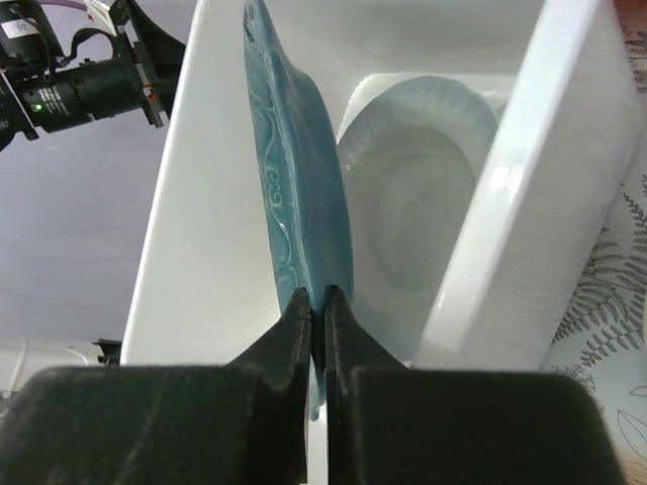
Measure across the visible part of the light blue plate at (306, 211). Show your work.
Physical size ≈ 3.1 cm
Edges: (257, 160), (336, 149)
Size in the image = √((336 - 257)² + (160 - 149)²) = 80 px
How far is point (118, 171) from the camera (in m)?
0.722
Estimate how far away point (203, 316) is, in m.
0.362
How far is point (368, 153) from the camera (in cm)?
28.7
